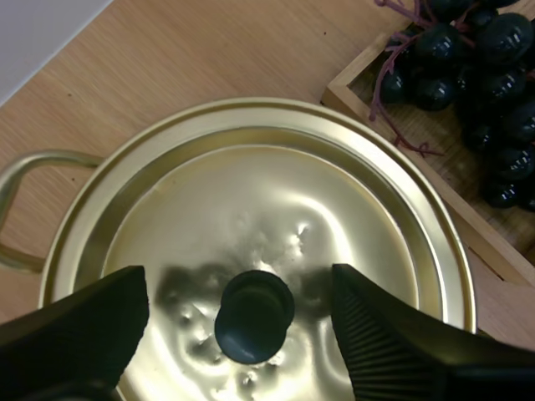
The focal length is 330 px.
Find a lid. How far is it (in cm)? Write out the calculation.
Pixel: (282, 188)
Endpoints: (52, 249), (461, 249)
Size in pixels = 461 − 52 = 409 px
Real size ≈ 16.5 cm
Depth = focal length × real size ÷ size in pixels = 330 × 16.5 ÷ 409 = 13.3 cm
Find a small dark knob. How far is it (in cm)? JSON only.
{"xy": [255, 317], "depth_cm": 10.1}
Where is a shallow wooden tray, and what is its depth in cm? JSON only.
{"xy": [498, 237], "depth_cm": 17.7}
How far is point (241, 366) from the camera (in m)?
0.13
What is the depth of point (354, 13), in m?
0.21
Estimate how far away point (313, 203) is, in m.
0.13
